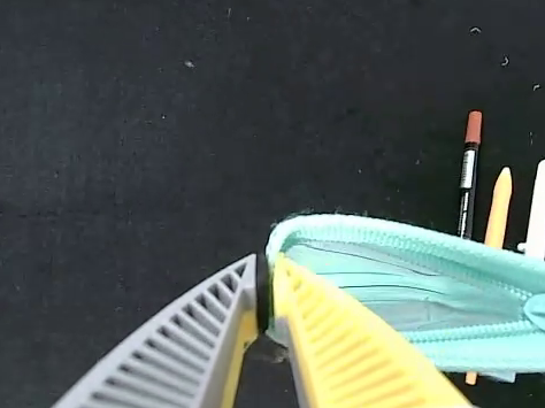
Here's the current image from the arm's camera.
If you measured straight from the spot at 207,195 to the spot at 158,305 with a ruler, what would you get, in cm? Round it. The distance is about 7 centimetres.
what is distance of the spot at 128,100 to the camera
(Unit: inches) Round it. Estimated at 13 inches.
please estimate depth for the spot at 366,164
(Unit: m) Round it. Close to 0.33 metres.
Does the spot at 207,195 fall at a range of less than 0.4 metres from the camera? Yes.
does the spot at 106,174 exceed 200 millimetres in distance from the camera Yes.
